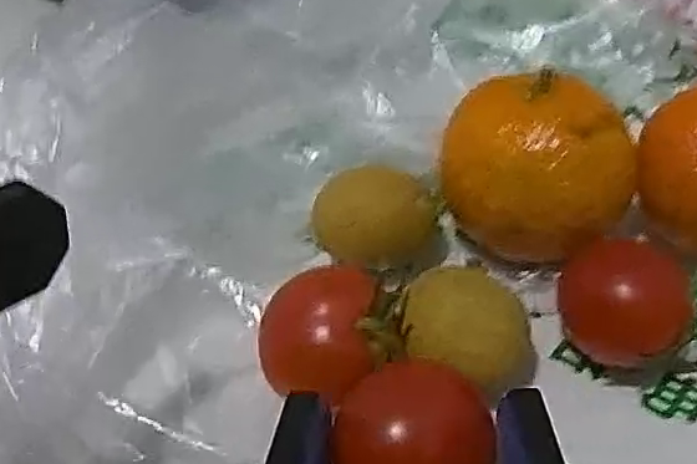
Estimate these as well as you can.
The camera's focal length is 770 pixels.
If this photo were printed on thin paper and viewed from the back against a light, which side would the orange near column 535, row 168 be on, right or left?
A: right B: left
B
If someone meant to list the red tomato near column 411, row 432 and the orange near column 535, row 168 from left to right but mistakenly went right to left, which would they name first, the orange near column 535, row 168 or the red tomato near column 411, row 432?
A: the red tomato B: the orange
B
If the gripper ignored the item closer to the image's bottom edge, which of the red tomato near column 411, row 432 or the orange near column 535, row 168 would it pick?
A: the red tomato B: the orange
B
